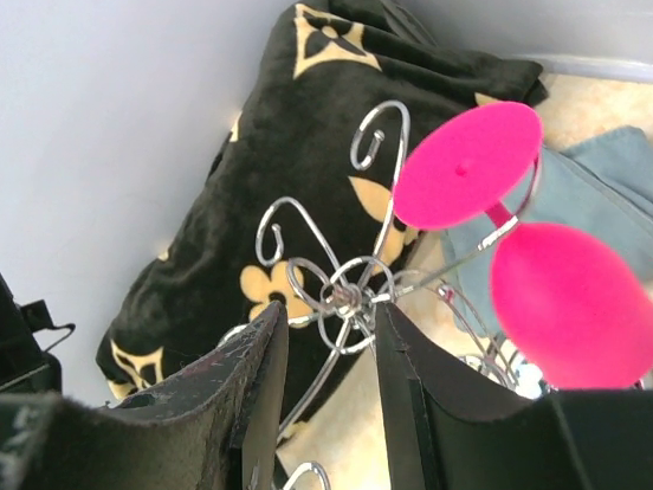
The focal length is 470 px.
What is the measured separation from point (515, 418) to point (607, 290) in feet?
0.670

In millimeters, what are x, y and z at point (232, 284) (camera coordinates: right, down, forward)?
(-124, 52, 617)

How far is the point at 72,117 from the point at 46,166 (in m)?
0.076

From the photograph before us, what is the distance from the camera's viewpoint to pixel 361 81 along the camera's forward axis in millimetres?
575

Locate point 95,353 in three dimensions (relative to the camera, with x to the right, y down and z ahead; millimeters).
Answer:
(-380, 178, 773)

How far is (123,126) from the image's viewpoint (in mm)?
661

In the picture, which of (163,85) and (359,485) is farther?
(163,85)

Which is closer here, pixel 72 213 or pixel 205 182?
pixel 72 213

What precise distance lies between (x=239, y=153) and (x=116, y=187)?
0.211 m

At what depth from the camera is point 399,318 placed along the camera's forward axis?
125 millimetres

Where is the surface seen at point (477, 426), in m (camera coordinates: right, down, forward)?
(0.015, 0.018, 0.044)

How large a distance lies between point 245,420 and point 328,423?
2.143ft

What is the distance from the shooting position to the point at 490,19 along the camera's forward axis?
62.5cm

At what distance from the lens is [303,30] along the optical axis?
597 mm

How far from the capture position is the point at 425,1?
2.227 feet

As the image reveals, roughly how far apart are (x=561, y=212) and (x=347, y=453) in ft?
1.388

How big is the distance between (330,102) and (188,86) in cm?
23.5

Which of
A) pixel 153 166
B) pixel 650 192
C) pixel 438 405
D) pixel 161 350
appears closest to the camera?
pixel 438 405

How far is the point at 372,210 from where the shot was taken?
595 millimetres

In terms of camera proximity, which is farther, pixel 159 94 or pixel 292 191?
pixel 159 94

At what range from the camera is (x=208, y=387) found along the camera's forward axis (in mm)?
81

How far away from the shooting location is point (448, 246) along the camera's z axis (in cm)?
61.3

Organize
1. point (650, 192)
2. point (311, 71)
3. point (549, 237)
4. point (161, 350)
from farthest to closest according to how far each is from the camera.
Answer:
1. point (161, 350)
2. point (311, 71)
3. point (650, 192)
4. point (549, 237)
